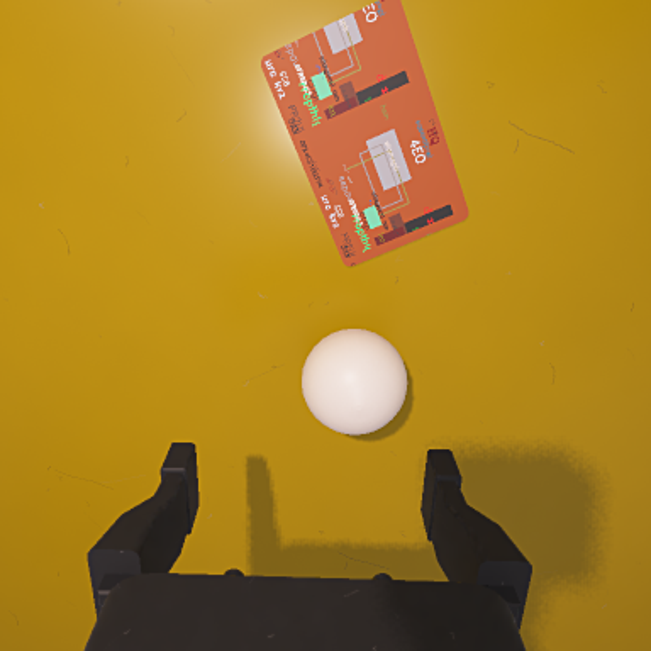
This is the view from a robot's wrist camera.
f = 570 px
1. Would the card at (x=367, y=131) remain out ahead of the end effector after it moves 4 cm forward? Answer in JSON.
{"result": true}
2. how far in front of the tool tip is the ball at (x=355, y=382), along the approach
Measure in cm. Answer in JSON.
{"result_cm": 3.5}
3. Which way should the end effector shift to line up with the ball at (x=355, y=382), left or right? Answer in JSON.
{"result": "right"}
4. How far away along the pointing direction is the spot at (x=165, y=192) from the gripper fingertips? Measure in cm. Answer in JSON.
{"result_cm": 7.4}
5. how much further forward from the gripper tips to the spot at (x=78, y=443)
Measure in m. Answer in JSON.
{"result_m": 0.073}
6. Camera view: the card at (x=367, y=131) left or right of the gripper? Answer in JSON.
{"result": "right"}
